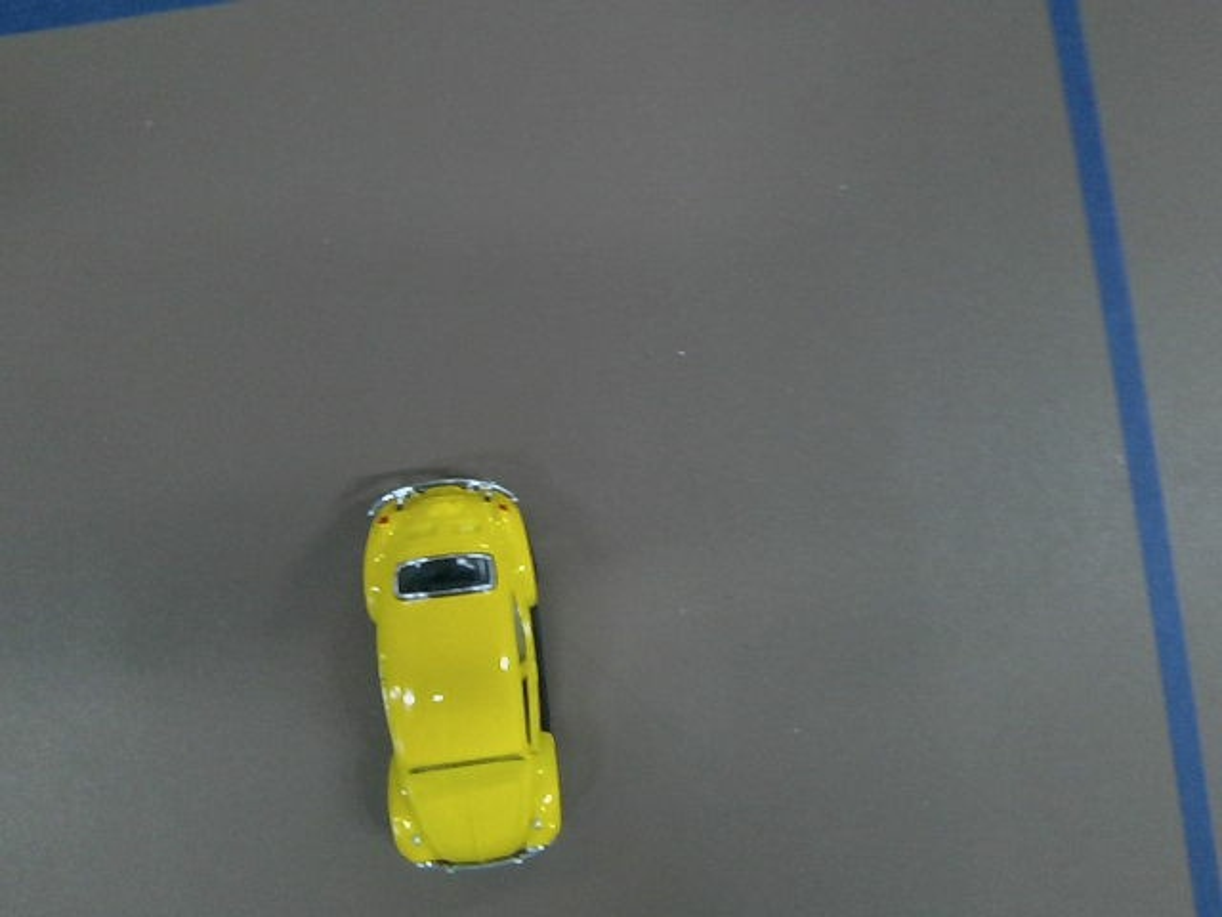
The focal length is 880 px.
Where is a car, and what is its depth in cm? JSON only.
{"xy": [451, 593], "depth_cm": 22.8}
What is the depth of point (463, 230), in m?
0.257
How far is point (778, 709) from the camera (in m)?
0.274
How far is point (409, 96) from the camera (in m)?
0.253
